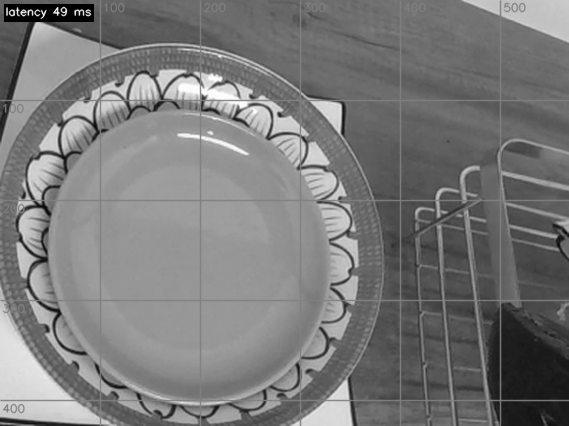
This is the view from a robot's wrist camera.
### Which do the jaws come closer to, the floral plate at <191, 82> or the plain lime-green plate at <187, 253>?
plain lime-green plate

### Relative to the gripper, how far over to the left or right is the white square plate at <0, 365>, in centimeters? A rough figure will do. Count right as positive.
-10

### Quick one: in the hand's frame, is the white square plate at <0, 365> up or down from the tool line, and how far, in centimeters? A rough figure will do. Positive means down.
+13

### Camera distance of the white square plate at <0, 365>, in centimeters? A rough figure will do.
25

